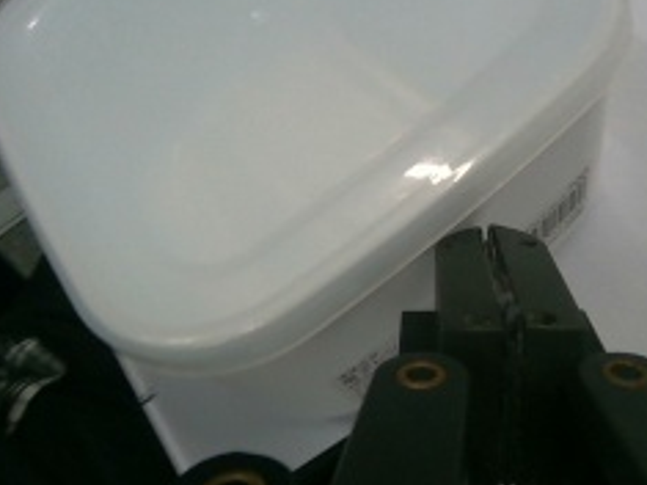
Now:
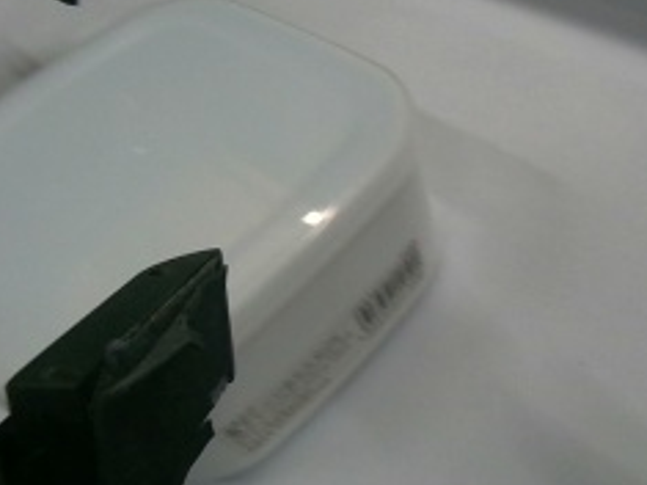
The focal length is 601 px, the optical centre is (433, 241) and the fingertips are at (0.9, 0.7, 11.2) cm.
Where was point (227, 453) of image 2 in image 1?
[337, 397]
